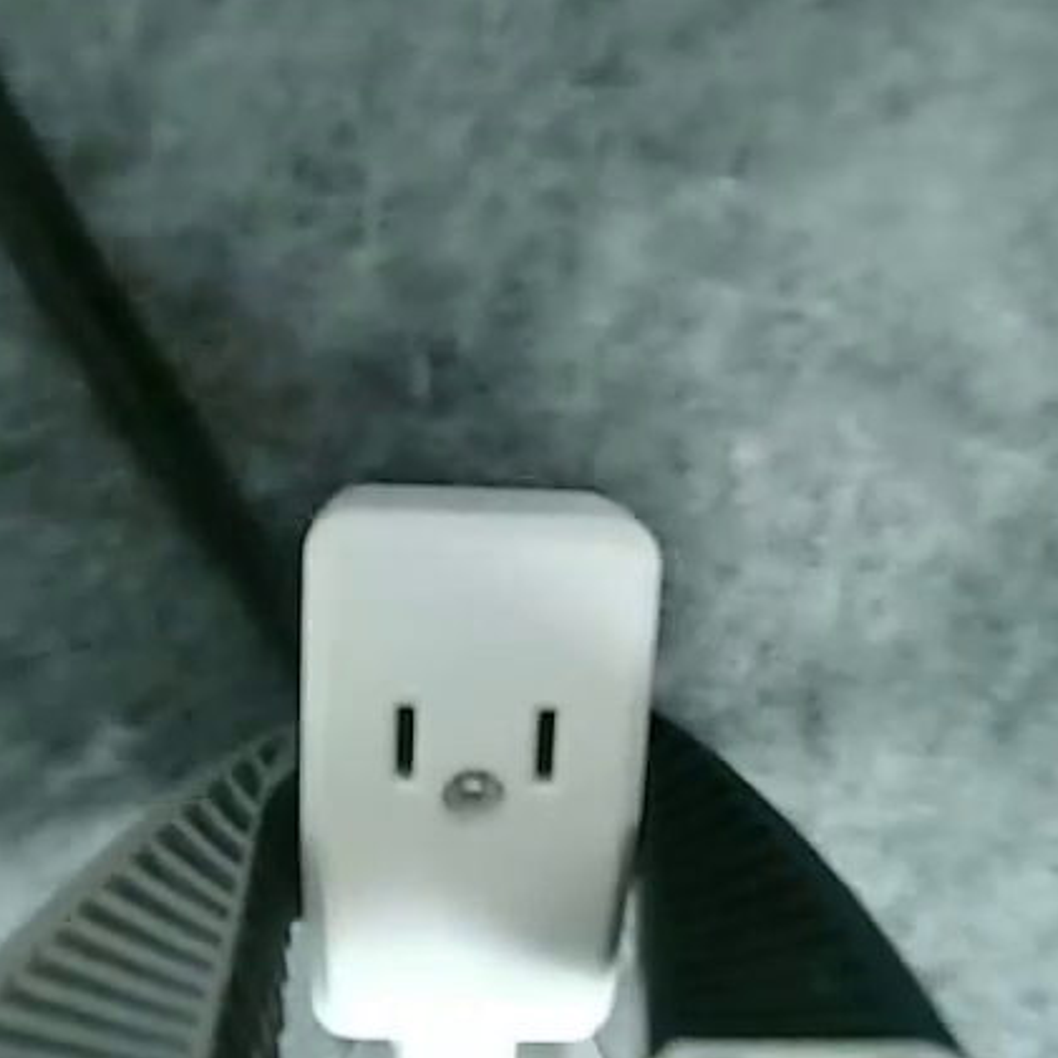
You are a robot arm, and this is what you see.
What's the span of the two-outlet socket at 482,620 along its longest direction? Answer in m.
0.055 metres.
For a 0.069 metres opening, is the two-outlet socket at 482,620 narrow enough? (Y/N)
Y
